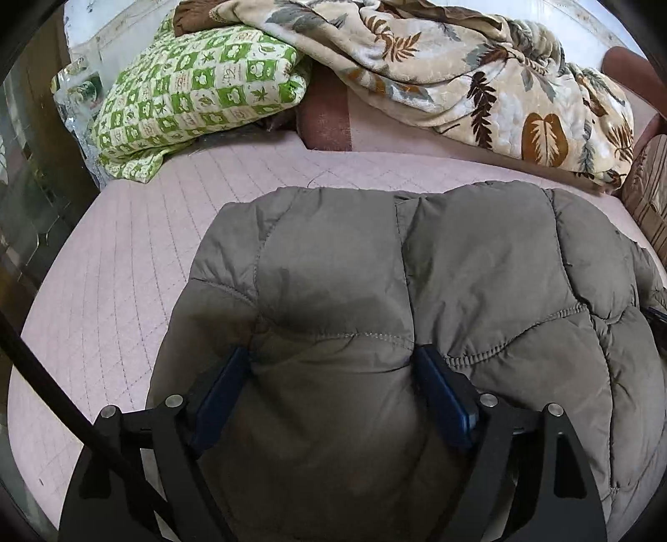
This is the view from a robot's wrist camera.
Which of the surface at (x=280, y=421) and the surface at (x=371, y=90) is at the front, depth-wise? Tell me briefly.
The surface at (x=280, y=421), it seems.
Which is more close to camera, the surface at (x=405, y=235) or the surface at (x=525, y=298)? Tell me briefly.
The surface at (x=525, y=298), I think.
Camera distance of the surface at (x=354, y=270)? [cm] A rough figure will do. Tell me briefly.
Close to 11cm.
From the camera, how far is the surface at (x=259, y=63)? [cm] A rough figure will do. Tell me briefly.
Approximately 25cm.
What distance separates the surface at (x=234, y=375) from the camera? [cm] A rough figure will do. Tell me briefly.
9cm.
